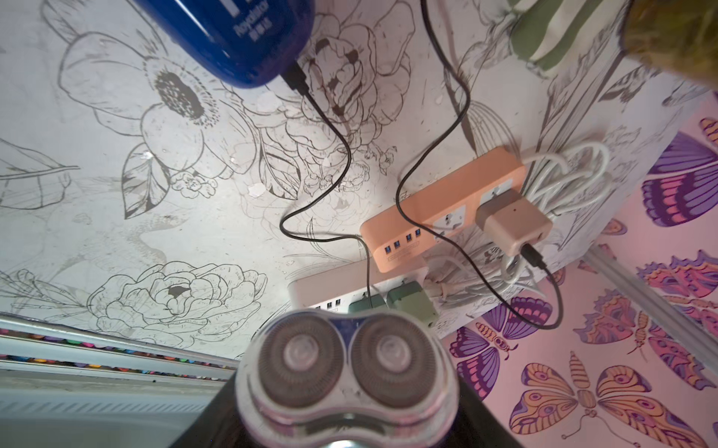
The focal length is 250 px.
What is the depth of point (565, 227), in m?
0.478
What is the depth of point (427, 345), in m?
0.067
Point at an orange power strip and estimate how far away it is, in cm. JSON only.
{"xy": [439, 205], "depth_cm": 22.8}
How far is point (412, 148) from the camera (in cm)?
20.3
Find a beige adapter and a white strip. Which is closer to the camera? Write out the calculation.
Beige adapter: at (512, 225), depth: about 22.2 cm
White strip: at (330, 285), depth: about 26.3 cm
Compare the depths: 22.2 < 26.3
Closer to the camera: beige adapter
